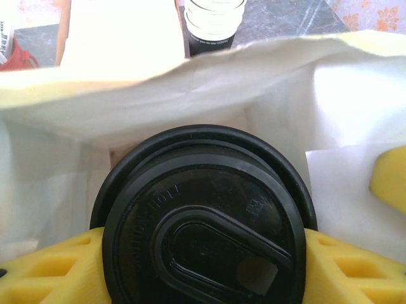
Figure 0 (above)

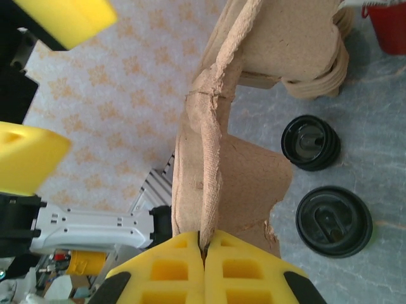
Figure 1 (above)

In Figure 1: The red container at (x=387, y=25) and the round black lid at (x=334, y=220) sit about 315mm from each other.
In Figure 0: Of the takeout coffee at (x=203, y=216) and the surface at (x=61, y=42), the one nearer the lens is the takeout coffee at (x=203, y=216).
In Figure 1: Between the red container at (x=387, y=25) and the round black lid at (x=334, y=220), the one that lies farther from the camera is the red container.
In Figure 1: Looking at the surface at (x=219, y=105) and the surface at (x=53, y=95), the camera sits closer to the surface at (x=219, y=105).
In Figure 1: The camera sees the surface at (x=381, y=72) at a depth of 434mm.
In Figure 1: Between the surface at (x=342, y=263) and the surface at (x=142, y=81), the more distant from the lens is the surface at (x=142, y=81).
